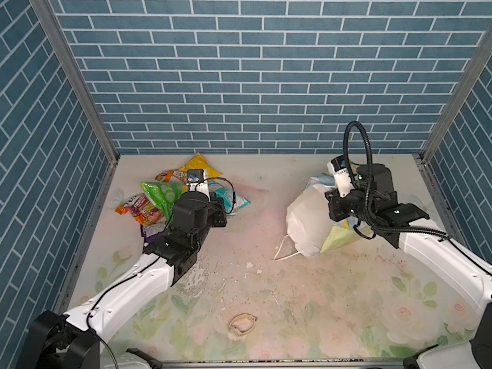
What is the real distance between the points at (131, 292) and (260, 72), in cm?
75.3
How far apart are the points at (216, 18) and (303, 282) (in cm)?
76.9
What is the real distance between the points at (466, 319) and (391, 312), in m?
0.190
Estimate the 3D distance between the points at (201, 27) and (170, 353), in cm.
86.1
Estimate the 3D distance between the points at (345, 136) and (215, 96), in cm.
54.9
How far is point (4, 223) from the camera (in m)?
0.736
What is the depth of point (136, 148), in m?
1.276
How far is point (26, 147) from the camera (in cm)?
80.9
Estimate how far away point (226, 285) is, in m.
0.921
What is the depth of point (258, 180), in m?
1.182
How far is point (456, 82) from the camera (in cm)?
105.5
